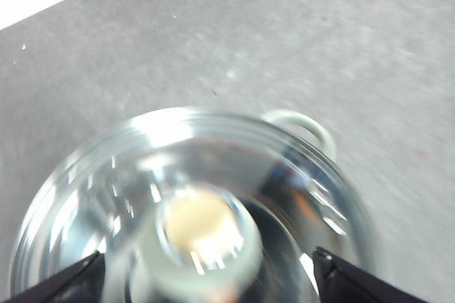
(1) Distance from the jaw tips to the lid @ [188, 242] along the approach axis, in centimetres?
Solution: ~4.6 centimetres
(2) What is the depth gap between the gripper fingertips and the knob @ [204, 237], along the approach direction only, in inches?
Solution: ~1.9 inches
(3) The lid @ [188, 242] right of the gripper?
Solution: No
